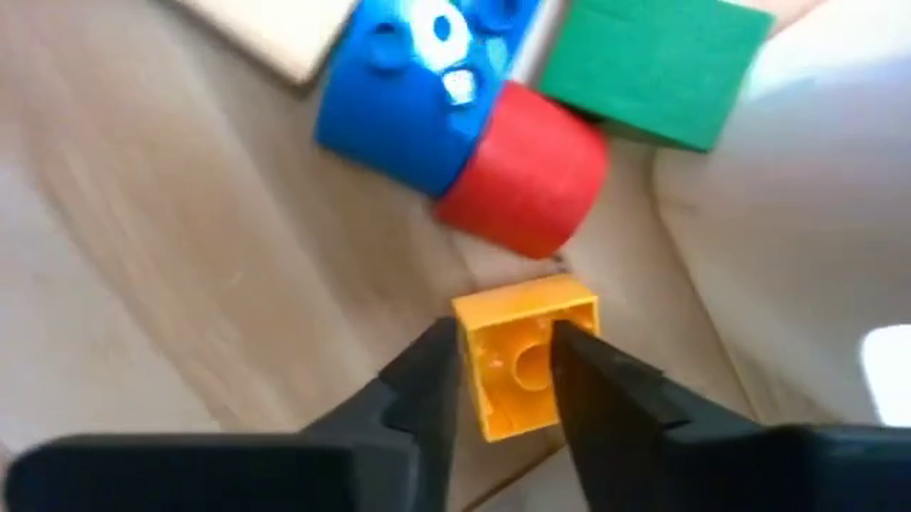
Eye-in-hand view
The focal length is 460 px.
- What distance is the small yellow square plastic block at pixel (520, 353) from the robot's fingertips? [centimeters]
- 0.6 cm
